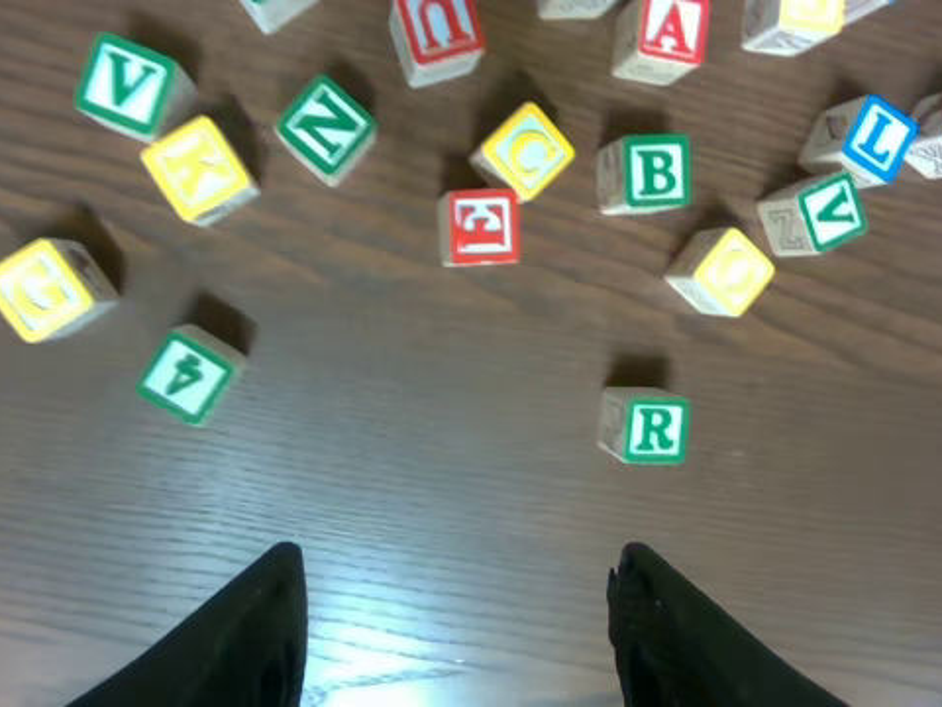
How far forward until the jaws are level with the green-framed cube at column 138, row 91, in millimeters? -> 185
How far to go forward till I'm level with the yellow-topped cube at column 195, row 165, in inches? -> 7.1
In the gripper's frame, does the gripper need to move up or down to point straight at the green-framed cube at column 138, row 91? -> up
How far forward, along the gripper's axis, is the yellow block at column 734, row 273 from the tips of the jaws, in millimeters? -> 200
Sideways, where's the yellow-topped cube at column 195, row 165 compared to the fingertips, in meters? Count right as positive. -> -0.099
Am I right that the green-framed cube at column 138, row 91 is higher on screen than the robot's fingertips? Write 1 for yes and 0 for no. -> 1
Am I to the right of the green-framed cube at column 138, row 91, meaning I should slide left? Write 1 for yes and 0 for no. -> 1
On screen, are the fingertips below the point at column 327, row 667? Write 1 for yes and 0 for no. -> 0
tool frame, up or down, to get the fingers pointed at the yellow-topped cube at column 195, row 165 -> up
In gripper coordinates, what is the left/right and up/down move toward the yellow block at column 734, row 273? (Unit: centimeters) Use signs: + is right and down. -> [+12.6, +2.0]
